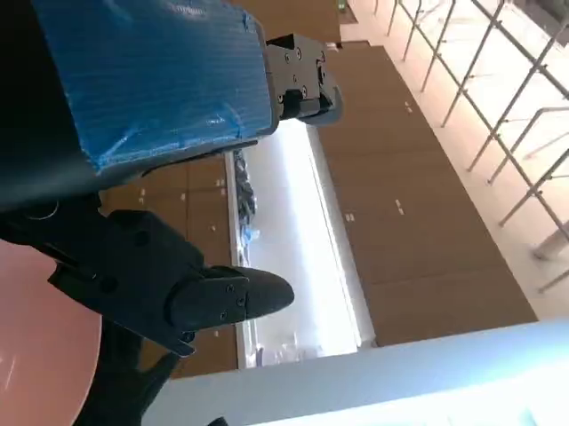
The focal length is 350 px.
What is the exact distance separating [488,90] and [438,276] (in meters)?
1.987

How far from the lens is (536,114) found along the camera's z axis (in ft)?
8.072

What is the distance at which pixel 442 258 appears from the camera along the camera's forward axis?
182.1 cm

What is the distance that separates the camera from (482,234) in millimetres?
1888

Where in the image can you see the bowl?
(35,354)

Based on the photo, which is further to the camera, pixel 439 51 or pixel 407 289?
pixel 439 51

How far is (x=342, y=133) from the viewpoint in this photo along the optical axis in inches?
94.27

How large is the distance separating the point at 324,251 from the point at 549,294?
1.378m

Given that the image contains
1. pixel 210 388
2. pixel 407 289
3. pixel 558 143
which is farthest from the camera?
pixel 558 143

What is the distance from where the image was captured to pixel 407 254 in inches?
72.82

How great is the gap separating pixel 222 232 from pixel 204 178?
0.453m

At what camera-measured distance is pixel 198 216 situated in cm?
213.6

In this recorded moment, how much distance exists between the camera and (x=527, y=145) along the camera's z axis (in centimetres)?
253.0

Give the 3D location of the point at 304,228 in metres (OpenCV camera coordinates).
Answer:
(0.140, 0.088, 2.301)

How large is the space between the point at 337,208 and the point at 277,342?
33.06 inches

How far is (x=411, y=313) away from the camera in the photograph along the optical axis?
1.666m

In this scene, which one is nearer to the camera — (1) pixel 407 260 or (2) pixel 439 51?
(1) pixel 407 260

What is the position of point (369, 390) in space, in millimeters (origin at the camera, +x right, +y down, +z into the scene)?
(239, 488, 961)
